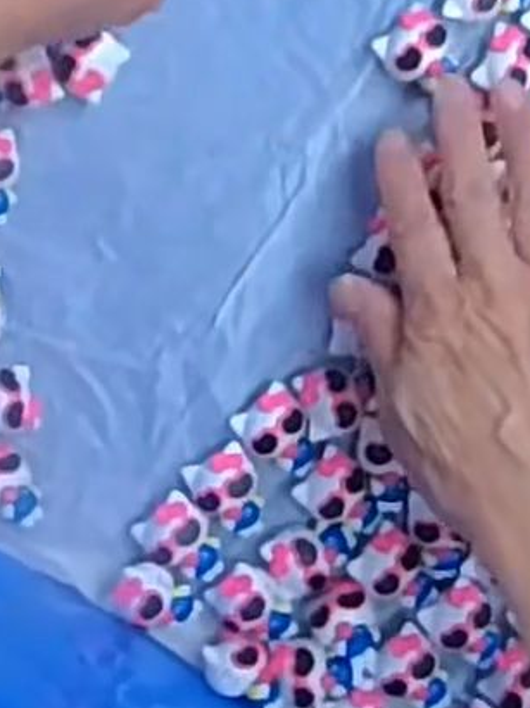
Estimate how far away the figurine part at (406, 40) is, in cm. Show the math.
Edge pixels: (416, 5), (416, 84)
Real size ≈ 2.9 cm
Apparent size = 84 − 5 = 79 px
Focal length ≈ 1280 px
Depth = focal length × real size / apparent size = 1280 × 2.9 / 79 = 47.0 cm
